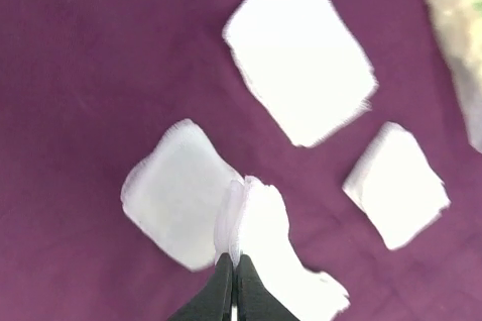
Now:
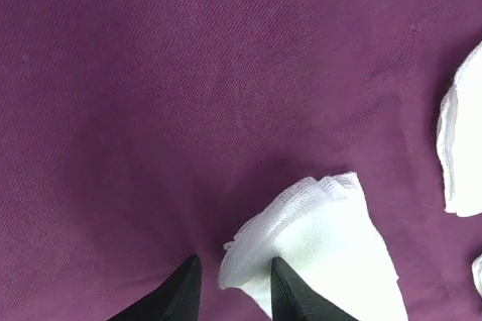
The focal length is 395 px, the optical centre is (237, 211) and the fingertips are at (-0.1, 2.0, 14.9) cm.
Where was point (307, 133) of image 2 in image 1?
[140, 101]
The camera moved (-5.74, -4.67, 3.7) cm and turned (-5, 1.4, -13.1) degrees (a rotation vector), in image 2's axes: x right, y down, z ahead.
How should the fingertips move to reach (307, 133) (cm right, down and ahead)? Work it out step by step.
Same point in image 1: (140, 101)
Lens distortion: small
Without the rotation = (140, 101) rotated by (5, -1.4, 13.1) degrees = (159, 41)
Disparity in x = 159 - 307 = -148 px
Pixels from centre = 159 - 237 = -78 px
Depth = (focal length × move right - pixels from centre × move ahead) / disparity = (395 × (-5.74) - (-78) × 3.7) / (-148) = (-2267.3 - (-288.6)) / (-148) = -1978.7 / (-148) = 13.4 cm
Right of the camera = (x - centre x) × depth / focal length = (307 - 237) × 13.4 / 395 = 2.4 cm
Down from the camera = (y - centre y) × depth / focal length = (133 - 211) × 13.4 / 395 = -2.6 cm
Offset = (right, down, depth) - fingertips = (2.4, -2.6, 13.4) - (-0.1, 2.0, 14.9) = (2.5, -4.6, -1.5) cm
Between the fingers? no
